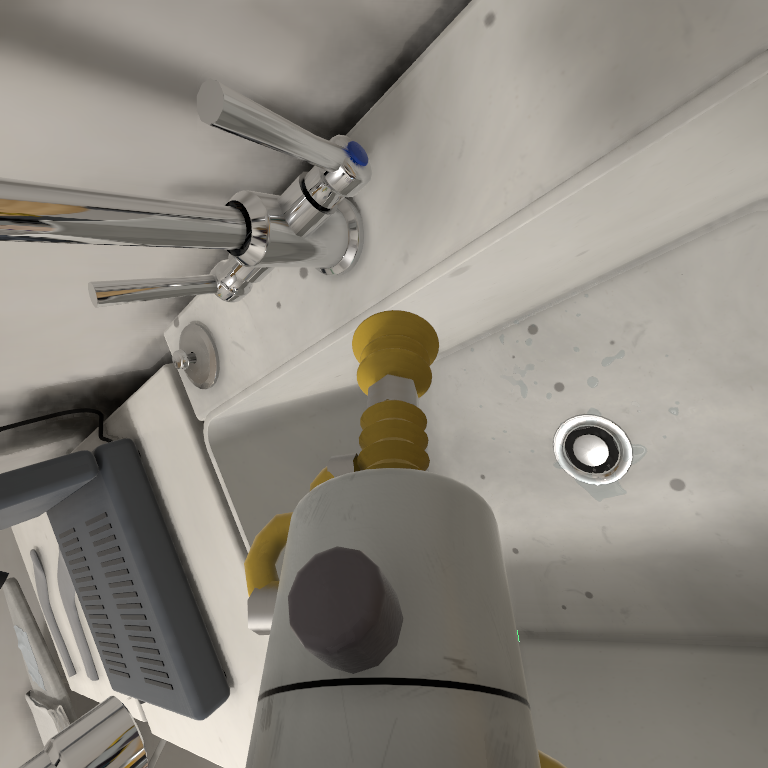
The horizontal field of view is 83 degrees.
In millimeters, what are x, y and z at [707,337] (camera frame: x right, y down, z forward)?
(331, -48, 443)

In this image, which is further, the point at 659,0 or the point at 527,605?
the point at 527,605

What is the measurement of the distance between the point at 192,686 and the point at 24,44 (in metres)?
0.649

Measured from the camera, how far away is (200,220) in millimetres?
216

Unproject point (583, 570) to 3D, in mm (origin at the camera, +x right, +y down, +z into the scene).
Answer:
(264, 246, 572)

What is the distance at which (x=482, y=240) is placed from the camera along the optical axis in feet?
0.803

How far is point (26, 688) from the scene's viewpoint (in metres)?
1.520

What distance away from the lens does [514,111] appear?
221 mm

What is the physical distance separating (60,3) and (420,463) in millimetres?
224

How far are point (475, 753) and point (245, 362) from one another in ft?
1.265

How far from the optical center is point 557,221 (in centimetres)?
24.6

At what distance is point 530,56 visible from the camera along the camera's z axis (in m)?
0.212

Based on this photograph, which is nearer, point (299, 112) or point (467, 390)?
point (299, 112)

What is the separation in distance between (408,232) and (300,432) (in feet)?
1.150

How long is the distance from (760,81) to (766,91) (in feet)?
0.054

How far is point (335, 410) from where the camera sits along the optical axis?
2.003ft

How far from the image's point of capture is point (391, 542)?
63 mm

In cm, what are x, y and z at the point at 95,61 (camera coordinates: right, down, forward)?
(-12.9, -14.4, 19.4)

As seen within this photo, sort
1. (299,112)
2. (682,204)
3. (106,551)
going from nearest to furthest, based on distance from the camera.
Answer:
(299,112), (682,204), (106,551)

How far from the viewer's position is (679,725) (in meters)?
0.428

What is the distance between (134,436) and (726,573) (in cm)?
75.4

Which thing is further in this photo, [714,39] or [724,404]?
[724,404]

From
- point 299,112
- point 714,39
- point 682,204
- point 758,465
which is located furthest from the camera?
point 758,465
